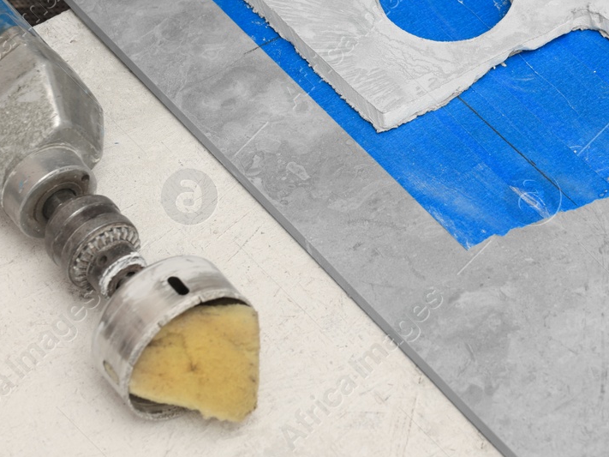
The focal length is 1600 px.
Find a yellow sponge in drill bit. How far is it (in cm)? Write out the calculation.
Position in the image: (204, 362)
Endpoints: (128, 391), (260, 339)
Size in pixels = √((260 − 128)² + (391 − 339)²) = 142 px
Physical size ≈ 6.2 cm
Depth = focal length × physical size / size in pixels = 1600 × 6.2 / 142 = 69.9 cm
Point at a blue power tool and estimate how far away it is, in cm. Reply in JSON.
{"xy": [16, 69], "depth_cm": 75.7}
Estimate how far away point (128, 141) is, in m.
0.812
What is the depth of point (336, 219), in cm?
78.3
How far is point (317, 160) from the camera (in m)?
0.804
